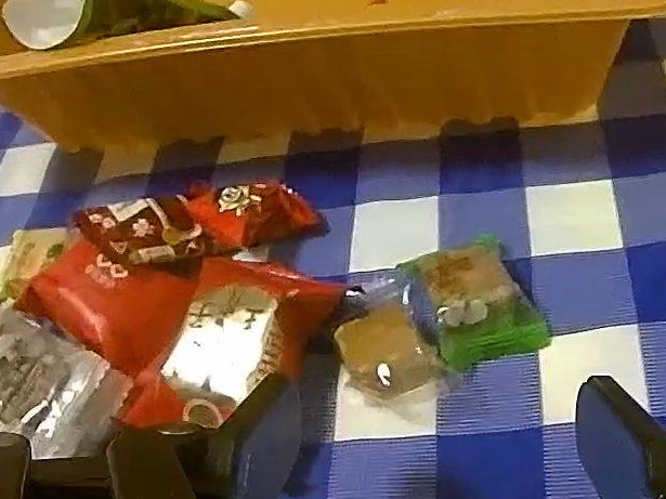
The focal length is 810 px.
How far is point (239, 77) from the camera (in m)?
0.257
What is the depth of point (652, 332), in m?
0.210
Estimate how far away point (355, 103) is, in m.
0.269
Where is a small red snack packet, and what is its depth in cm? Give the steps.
Position in the image: (250, 214)
Edge pixels: (194, 219), (316, 213)
Apparent size = √((316 - 194)² + (219 - 213)²) = 122 px
Actual size ≈ 3.8 cm
Depth = focal length × actual size / apparent size = 810 × 3.8 / 122 = 25.2 cm
